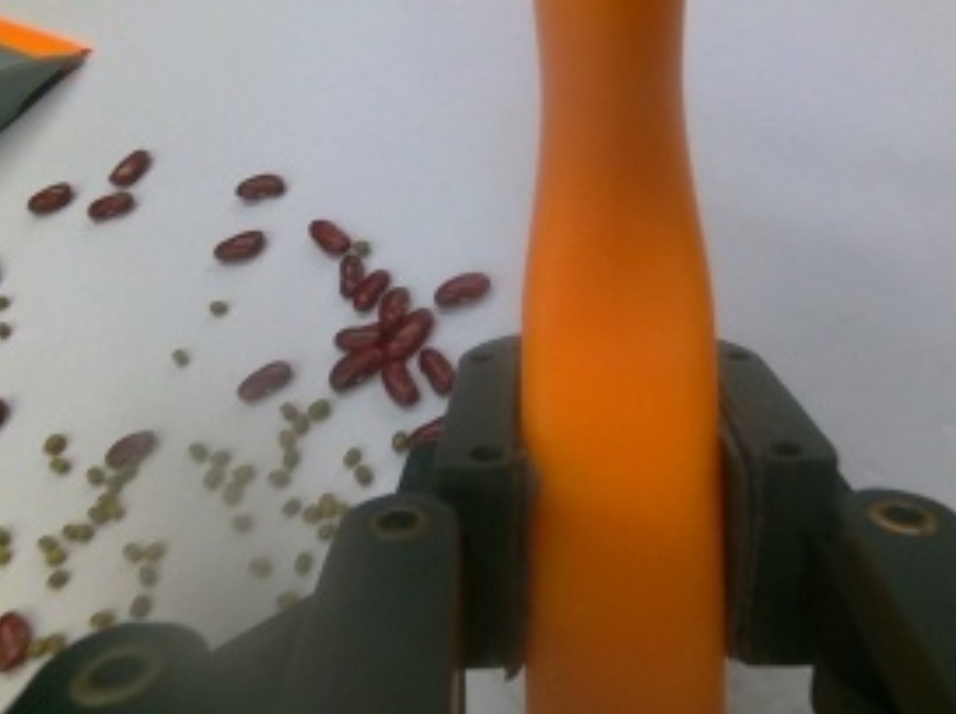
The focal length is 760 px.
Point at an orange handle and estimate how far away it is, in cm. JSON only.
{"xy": [625, 652], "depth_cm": 7.7}
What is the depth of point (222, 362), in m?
0.22
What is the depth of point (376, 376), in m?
0.21
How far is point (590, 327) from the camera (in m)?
0.09
